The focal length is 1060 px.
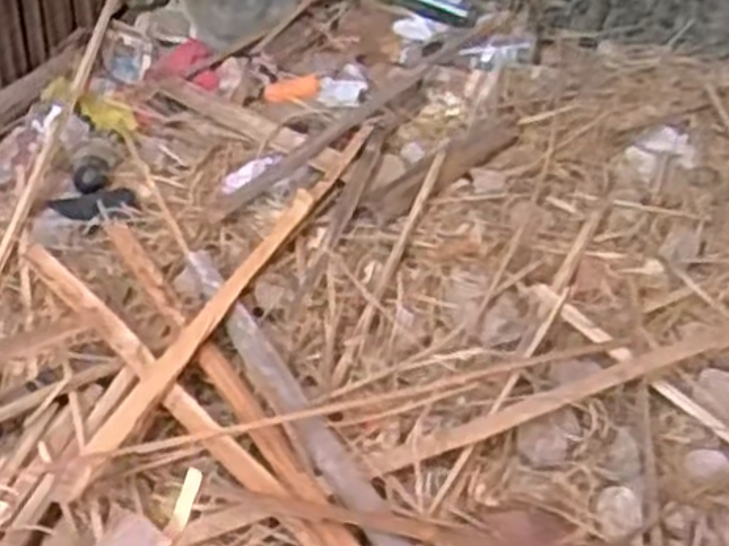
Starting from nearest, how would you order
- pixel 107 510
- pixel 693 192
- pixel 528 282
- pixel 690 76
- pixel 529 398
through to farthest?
1. pixel 107 510
2. pixel 529 398
3. pixel 528 282
4. pixel 693 192
5. pixel 690 76

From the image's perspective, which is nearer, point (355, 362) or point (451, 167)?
point (355, 362)

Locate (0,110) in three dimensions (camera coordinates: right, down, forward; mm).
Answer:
(-503, -224, 1430)

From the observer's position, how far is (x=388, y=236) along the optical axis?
1.281m

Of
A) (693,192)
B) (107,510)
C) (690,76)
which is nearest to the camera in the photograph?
(107,510)

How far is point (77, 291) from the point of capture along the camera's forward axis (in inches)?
44.25

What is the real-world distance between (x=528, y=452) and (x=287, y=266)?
1.142 ft

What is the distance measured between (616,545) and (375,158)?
0.612m

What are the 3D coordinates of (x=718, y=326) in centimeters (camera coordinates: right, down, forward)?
(38.2, 5.8, 118.2)

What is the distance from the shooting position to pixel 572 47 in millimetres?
1692

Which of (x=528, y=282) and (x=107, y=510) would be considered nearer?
(x=107, y=510)

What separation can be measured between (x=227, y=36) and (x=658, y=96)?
652 millimetres

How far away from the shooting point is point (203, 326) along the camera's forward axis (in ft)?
3.607

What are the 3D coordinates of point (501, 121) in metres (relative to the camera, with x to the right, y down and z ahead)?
(0.192, -0.213, 1.508)

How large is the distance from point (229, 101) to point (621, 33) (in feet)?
2.138

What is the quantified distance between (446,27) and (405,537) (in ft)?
3.359

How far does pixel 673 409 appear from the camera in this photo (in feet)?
3.587

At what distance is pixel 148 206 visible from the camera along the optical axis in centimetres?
130.7

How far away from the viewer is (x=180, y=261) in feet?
3.990

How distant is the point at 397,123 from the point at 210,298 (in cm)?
44.6

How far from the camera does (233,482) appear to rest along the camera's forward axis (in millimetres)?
991

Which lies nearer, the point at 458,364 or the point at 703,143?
the point at 458,364

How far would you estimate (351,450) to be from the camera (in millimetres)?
1022
